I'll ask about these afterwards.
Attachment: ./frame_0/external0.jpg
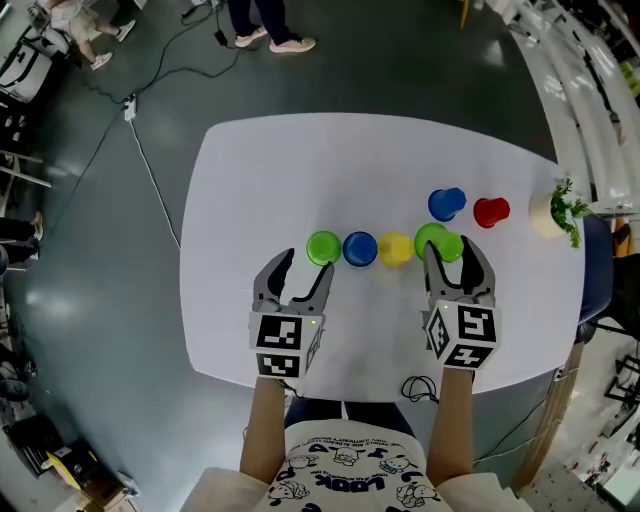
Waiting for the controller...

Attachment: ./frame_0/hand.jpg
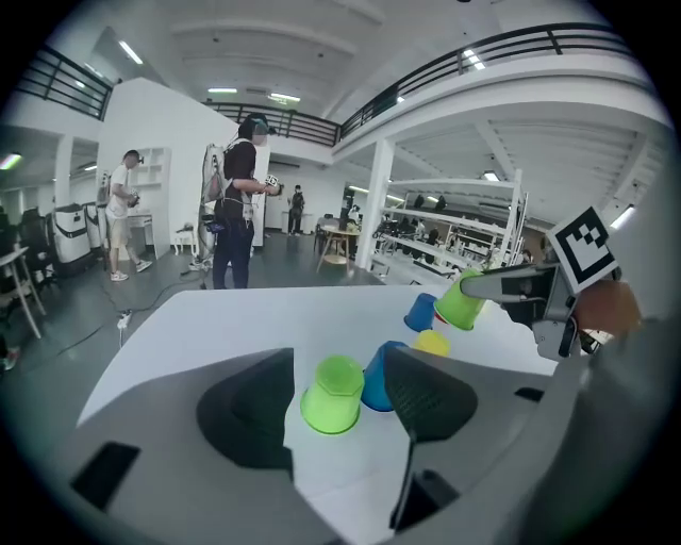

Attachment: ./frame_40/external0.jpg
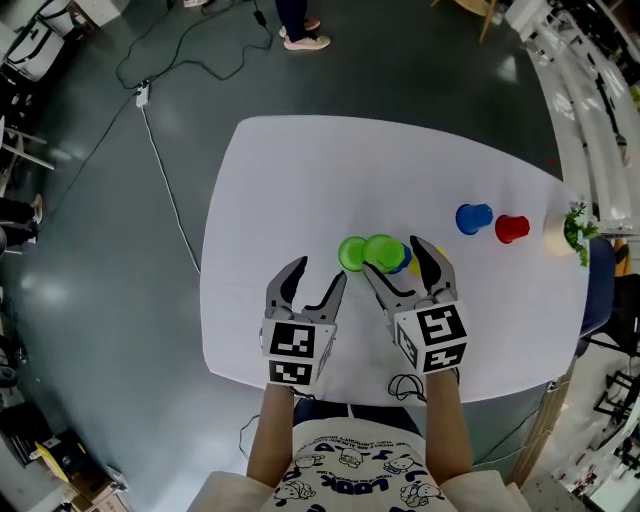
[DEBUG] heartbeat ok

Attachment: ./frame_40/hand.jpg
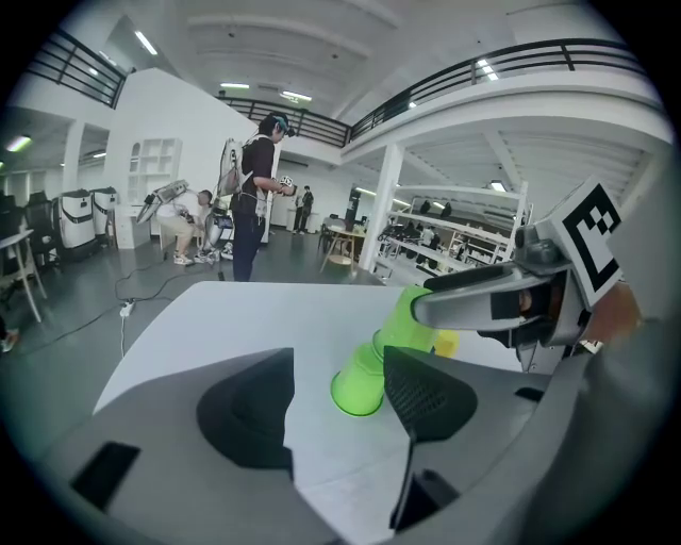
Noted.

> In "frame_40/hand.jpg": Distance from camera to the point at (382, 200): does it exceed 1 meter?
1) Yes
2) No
1
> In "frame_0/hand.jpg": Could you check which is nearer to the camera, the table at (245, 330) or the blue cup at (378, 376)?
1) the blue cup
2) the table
1
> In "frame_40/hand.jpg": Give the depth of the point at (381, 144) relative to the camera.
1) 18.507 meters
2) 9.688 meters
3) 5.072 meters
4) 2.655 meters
4
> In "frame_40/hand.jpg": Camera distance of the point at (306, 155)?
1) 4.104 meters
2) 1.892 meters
1
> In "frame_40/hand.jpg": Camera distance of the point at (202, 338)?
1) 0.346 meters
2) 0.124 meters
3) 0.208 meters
3
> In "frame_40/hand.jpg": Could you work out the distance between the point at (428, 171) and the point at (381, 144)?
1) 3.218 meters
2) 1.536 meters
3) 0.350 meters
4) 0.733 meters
2
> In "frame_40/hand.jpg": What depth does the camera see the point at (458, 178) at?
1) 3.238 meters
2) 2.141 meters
1
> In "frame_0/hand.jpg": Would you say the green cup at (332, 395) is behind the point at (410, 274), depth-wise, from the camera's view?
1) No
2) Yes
1
